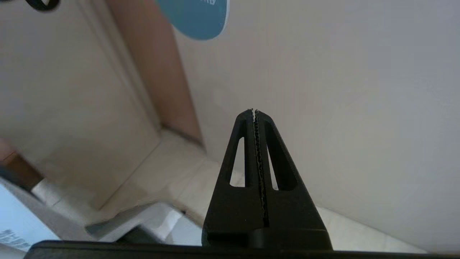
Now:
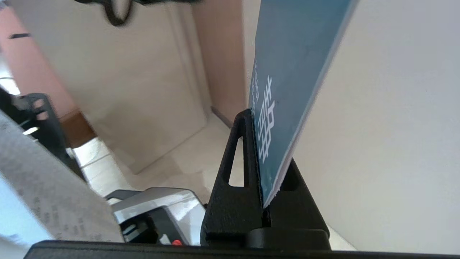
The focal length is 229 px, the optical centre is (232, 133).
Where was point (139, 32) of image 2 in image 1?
[72, 59]
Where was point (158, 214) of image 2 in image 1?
[135, 235]
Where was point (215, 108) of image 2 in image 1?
[165, 123]
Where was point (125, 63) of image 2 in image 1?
[62, 93]
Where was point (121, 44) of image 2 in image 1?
[54, 74]
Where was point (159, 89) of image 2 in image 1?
[104, 113]
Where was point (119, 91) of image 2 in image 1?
[61, 123]
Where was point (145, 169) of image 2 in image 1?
[107, 203]
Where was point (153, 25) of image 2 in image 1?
[84, 50]
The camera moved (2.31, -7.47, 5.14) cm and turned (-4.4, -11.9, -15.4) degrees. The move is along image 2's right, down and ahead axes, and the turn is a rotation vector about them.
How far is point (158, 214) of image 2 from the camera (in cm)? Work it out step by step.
In image 1: (135, 235)
Lens distortion: small
With the camera's turn undone = (135, 235) rotated by (4.4, 11.9, 15.4) degrees = (170, 188)
Disparity in y = 188 - 214 = -26 px
Pixels from centre = 188 - 133 = 55 px
Depth = (focal length * move down - pixels from centre * move ahead) / disparity = (229 * (-7.47) - 55 * 5.14) / (-26) = (-1710.63 - 282.7) / (-26) = -1993.33 / (-26) = 76.7 cm
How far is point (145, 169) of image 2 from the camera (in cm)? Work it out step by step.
In image 1: (107, 203)
Lens distortion: small
With the camera's turn undone = (107, 203) rotated by (4.4, 11.9, 15.4) degrees = (154, 153)
Disparity in y = 153 - 169 = -16 px
Pixels from centre = 153 - 133 = 20 px
Depth = (focal length * move down - pixels from centre * move ahead) / disparity = (229 * (-7.47) - 20 * 5.14) / (-16) = (-1710.63 - 102.8) / (-16) = -1813.43 / (-16) = 113.3 cm
